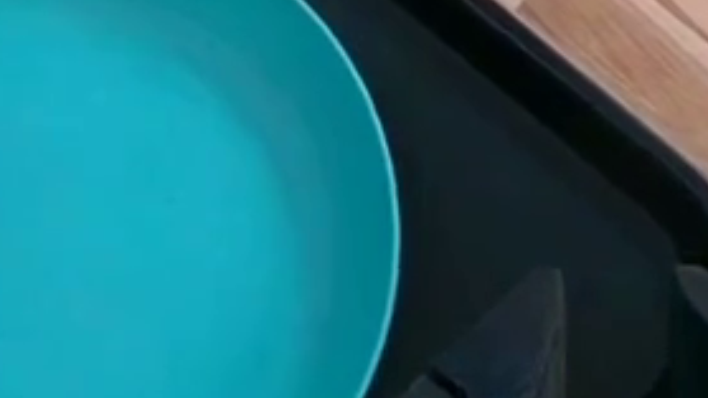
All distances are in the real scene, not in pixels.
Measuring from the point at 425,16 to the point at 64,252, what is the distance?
0.17 meters

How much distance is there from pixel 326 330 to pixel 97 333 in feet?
0.28

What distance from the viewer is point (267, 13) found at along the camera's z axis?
1.058 feet

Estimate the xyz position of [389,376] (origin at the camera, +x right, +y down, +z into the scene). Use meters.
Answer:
(0.015, 0.069, 0.330)

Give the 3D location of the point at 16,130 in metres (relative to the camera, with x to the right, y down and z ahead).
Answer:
(-0.126, -0.027, 0.353)

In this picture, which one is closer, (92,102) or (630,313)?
(630,313)

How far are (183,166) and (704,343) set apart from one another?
11.07 inches

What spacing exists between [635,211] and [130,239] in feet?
0.65

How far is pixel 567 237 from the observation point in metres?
0.33

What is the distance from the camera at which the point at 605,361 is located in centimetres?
31.9

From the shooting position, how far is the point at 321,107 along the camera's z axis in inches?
12.61

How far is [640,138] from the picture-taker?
1.017 feet

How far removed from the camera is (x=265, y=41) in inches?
12.90

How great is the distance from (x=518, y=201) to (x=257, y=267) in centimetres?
10.5

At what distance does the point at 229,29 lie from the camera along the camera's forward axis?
13.17 inches

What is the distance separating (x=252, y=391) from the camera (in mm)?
330

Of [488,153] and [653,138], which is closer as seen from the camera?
[653,138]

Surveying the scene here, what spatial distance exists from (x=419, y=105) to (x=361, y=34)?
0.126 ft

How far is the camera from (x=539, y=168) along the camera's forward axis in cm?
33.1

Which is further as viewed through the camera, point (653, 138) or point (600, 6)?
point (600, 6)

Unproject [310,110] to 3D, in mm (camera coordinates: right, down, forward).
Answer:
(-15, -34, 324)
